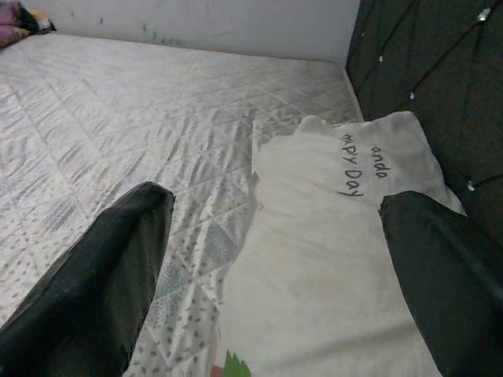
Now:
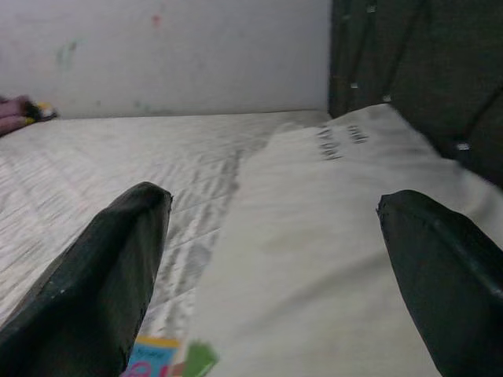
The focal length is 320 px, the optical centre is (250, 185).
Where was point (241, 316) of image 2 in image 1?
[272, 349]
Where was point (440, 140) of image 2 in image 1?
[453, 172]
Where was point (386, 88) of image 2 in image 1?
[413, 87]
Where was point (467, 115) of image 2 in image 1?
[484, 166]
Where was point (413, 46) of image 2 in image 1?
[453, 63]
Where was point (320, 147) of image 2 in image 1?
[343, 172]
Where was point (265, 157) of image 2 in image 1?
[288, 160]
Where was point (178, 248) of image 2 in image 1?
[198, 227]
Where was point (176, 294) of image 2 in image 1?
[198, 275]
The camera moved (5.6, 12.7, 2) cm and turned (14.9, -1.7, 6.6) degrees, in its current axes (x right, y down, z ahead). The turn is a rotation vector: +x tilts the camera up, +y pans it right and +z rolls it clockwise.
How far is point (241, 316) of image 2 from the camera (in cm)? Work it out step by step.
Match in image 1: (272, 349)
Lens distortion: small
With the camera's turn undone = (272, 349) rotated by (-14.9, 1.7, -6.6) degrees = (315, 469)
Disparity in y = 469 - 316 = 153 px
Pixels from centre = 469 - 185 = 284 px
Depth = (focal length · move down - pixels from centre · move ahead) / disparity = (320 · 12.7 - 284 · 2) / 153 = (4064 - 568) / 153 = 3496 / 153 = 22.8 cm
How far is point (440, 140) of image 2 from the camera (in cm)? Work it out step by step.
Match in image 1: (453, 172)
Lens distortion: small
With the camera's turn undone = (453, 172) rotated by (-14.9, 1.7, -6.6) degrees = (472, 232)
Disparity in y = 232 - 140 = 92 px
Pixels from centre = 232 - 185 = 47 px
Depth = (focal length · move down - pixels from centre · move ahead) / disparity = (320 · 12.7 - 47 · 2) / 92 = (4064 - 94) / 92 = 3970 / 92 = 43.2 cm
